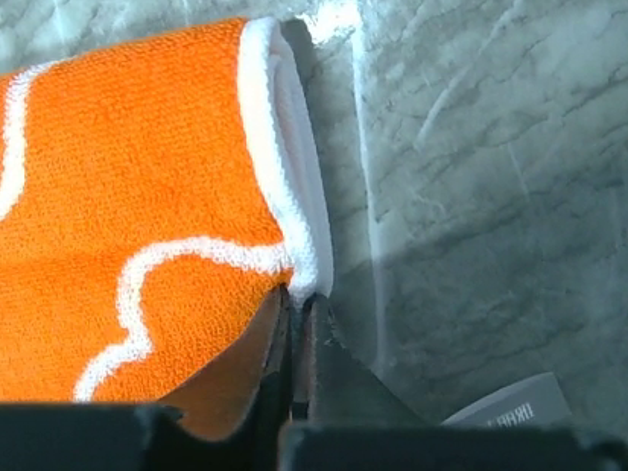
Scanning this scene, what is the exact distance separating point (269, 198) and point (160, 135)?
28mm

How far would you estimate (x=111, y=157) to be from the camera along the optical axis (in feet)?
0.44

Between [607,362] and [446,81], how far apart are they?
7.5 cm

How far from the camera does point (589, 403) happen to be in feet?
0.46

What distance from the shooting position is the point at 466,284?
0.14 meters

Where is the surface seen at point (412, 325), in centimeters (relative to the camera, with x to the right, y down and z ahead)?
(2.5, 2.2, 14.8)

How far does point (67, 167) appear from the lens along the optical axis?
138 mm

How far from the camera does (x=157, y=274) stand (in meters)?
0.15

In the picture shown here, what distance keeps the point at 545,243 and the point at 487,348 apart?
30 millimetres

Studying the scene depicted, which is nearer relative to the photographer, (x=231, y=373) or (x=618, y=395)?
(x=231, y=373)

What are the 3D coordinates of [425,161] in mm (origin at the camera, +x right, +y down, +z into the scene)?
(25, -17, 134)

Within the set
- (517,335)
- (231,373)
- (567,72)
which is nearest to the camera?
(231,373)

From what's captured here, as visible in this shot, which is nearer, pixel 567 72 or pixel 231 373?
pixel 231 373

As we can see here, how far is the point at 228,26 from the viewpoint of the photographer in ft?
0.41

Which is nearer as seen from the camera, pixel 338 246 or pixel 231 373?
pixel 231 373

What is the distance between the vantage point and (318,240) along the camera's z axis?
137mm

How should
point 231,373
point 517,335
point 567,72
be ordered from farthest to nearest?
point 517,335 > point 567,72 > point 231,373

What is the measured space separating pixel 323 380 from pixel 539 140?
2.87 inches

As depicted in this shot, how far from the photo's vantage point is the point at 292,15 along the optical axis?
0.13 meters

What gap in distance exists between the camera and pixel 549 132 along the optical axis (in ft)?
0.41

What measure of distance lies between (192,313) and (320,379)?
0.212 feet

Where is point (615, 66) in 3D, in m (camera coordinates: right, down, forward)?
(0.061, -0.034, 0.118)
